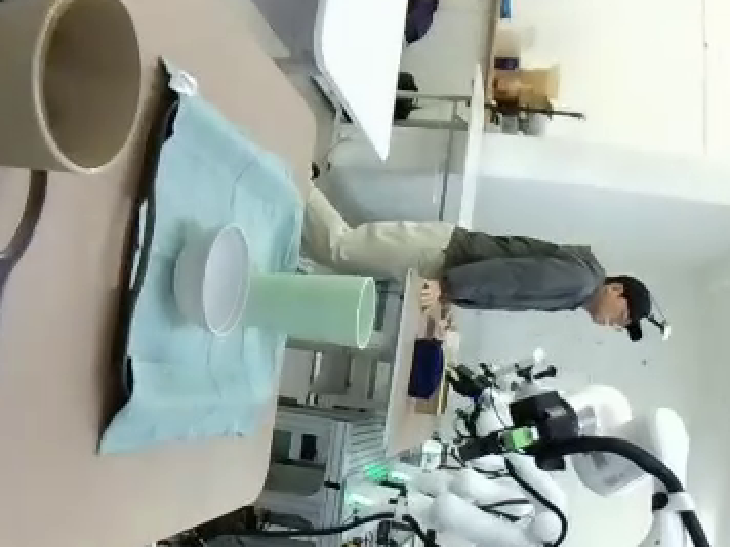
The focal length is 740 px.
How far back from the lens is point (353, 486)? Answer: 238.1 centimeters
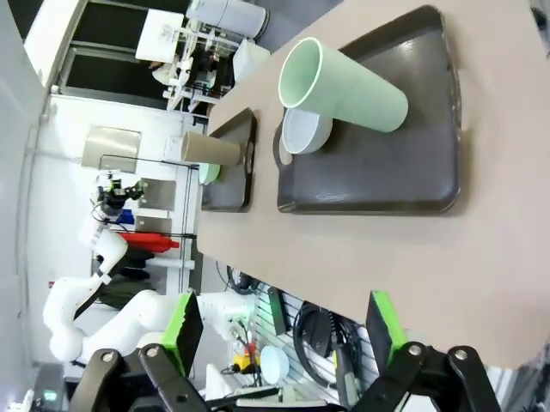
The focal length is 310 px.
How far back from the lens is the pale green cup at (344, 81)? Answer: 31.3 centimeters
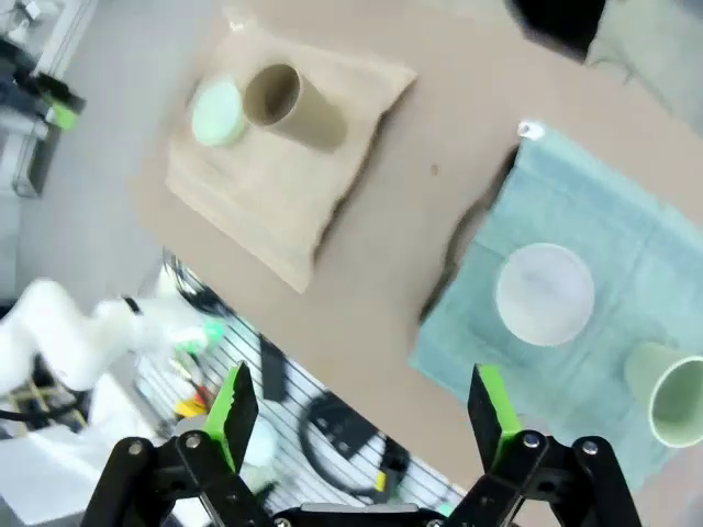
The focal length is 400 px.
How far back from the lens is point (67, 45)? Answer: 252.7 centimeters
